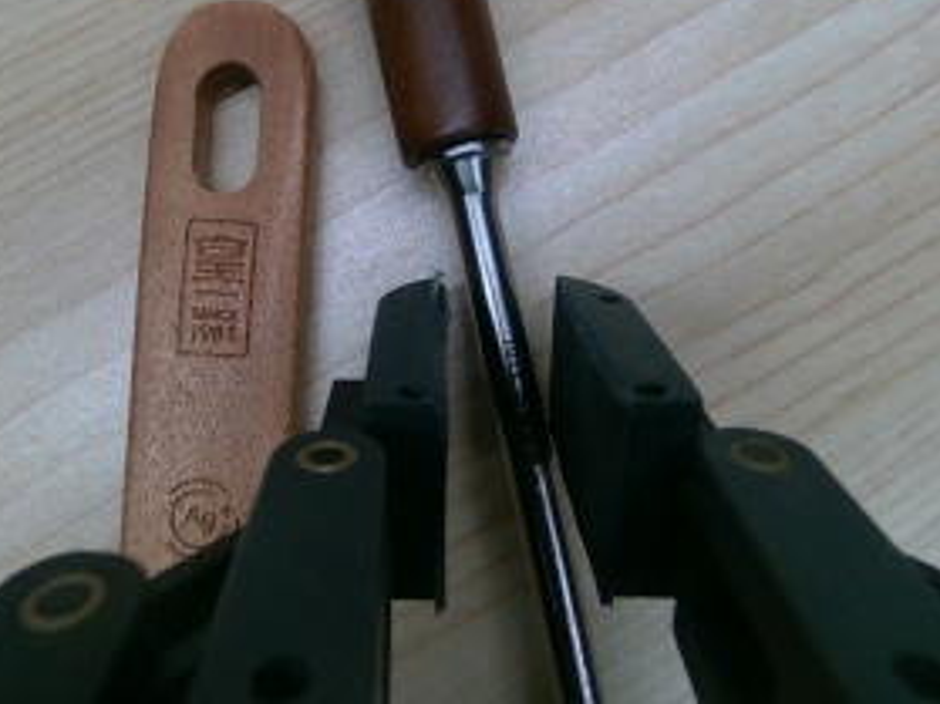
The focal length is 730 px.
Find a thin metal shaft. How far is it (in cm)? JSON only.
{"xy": [513, 385], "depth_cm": 9.0}
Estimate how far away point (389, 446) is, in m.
0.07
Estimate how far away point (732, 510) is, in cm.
6.2
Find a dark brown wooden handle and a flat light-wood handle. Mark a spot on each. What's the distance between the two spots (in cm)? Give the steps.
Dark brown wooden handle: pixel (432, 32), depth ≈ 10.3 cm
Flat light-wood handle: pixel (213, 284), depth ≈ 10.8 cm
Gap in the image plane ≈ 4.8 cm
Depth gap = 10.8 − 10.3 = 0.5 cm
Distance = √(gap in the image plane² + depth gap²) = √(4.8² + 0.5²) = 4.8 cm
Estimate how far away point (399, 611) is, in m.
0.11
